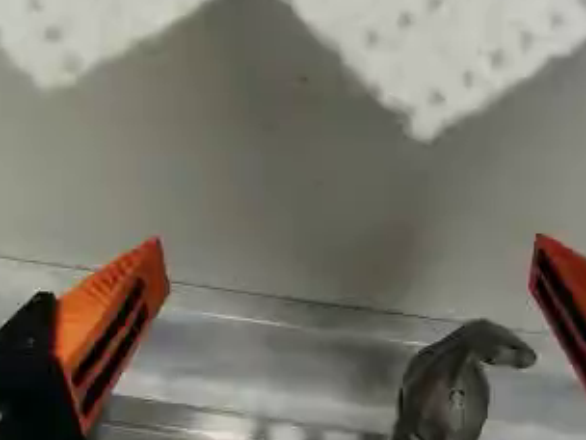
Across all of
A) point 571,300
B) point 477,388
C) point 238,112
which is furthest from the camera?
point 238,112

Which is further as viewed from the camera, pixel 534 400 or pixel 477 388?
pixel 534 400

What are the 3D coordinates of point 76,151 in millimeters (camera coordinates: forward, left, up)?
(330, 148, 48)

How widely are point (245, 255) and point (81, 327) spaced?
0.773 ft

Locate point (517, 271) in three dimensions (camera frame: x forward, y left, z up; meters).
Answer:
(0.343, -0.170, -0.039)

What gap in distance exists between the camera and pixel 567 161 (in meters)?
0.27

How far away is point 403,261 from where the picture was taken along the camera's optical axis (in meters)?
0.35

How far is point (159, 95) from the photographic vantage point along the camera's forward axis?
286mm

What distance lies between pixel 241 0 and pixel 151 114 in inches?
3.99

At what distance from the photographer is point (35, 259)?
0.42m

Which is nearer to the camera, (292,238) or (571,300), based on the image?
(571,300)

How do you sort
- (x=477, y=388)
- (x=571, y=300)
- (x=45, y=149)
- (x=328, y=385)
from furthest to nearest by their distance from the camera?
(x=328, y=385)
(x=45, y=149)
(x=477, y=388)
(x=571, y=300)

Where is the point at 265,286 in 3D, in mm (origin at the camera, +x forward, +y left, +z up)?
(401, 22, -53)

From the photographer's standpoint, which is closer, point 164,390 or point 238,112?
point 238,112

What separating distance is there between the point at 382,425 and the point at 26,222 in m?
0.34

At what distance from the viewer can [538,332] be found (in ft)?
1.27

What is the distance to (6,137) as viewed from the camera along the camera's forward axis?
1.091 feet

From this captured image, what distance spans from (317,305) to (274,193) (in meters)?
0.12

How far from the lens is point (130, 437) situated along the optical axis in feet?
1.39

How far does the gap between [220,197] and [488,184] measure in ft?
0.61

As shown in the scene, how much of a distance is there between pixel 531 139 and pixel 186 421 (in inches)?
14.13

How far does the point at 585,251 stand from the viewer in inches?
12.57

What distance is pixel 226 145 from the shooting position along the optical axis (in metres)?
0.30
